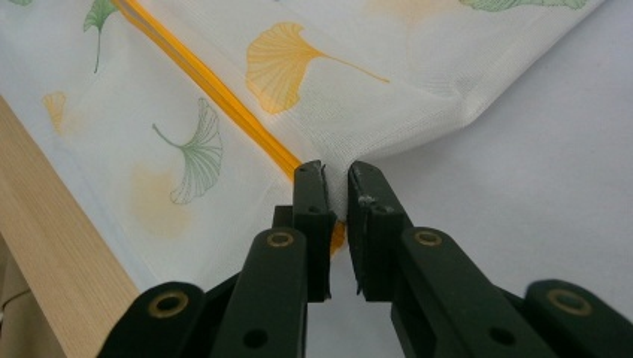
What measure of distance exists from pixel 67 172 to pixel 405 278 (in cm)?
22.6

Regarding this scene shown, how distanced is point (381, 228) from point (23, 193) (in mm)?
274

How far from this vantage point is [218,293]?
64mm

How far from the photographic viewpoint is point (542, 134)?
0.14 meters

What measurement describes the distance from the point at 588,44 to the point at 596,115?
0.03m

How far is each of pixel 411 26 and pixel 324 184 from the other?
117 millimetres

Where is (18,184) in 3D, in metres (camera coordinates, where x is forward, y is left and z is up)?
(0.235, 0.217, -0.004)

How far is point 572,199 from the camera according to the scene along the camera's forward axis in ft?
0.41

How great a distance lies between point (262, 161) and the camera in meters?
0.16

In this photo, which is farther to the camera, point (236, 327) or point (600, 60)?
point (600, 60)

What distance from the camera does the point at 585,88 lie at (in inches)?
5.32

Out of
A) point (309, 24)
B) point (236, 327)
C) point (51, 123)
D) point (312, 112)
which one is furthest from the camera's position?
point (51, 123)

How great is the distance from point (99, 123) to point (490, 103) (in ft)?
0.75

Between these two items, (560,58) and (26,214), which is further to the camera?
(26,214)

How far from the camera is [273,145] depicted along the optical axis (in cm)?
14.7

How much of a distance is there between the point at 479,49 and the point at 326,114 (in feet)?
0.25

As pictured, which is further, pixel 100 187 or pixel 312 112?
pixel 100 187

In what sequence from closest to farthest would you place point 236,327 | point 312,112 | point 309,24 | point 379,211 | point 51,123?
point 236,327
point 379,211
point 312,112
point 309,24
point 51,123

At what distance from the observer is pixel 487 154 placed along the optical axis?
13.9 centimetres

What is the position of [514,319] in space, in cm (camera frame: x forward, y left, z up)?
(4.9, -3.0, -2.2)

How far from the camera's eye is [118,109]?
0.690 feet

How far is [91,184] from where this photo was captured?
19.7 cm

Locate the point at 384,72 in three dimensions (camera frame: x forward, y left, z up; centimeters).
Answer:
(15.9, -3.4, 5.2)
